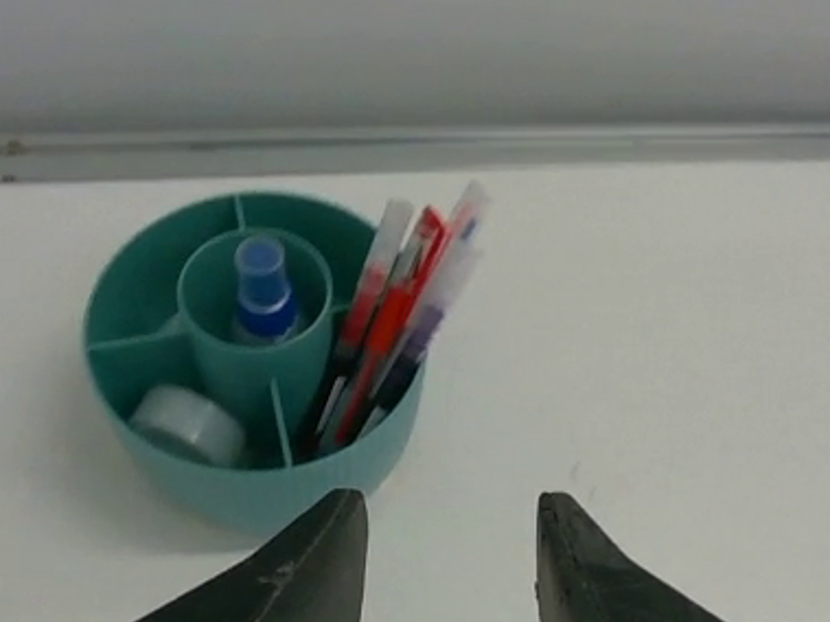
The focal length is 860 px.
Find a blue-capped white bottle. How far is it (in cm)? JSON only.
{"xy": [268, 316], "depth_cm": 33.1}
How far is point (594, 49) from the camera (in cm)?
57.9
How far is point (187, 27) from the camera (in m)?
0.519
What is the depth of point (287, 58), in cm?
54.7
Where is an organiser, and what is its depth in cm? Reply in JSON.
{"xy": [160, 298], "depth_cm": 41.4}
